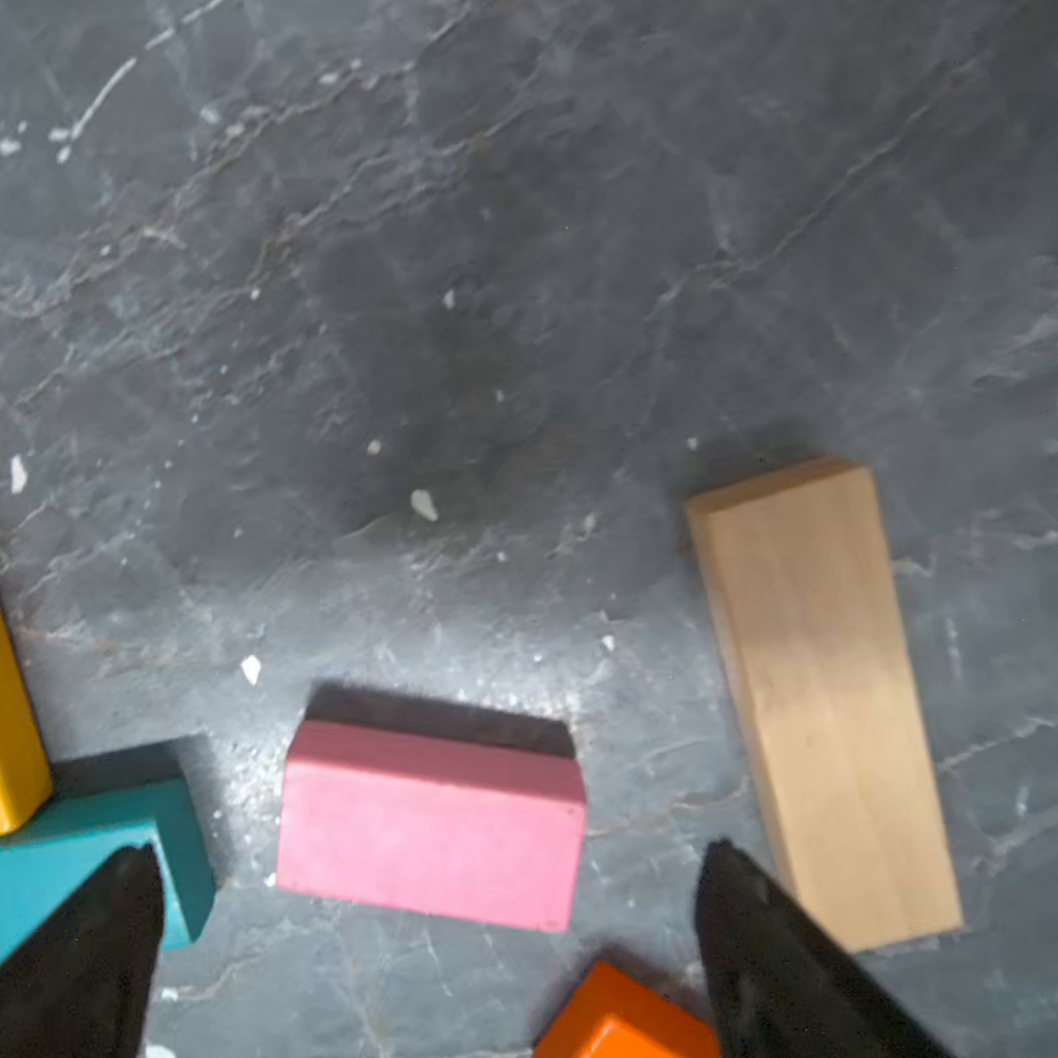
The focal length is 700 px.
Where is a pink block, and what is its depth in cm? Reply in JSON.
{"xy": [437, 827], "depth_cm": 13.9}
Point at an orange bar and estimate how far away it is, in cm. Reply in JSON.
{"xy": [624, 1047], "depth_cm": 14.7}
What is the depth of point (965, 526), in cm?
13.9
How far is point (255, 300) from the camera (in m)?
0.14
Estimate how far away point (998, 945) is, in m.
0.15
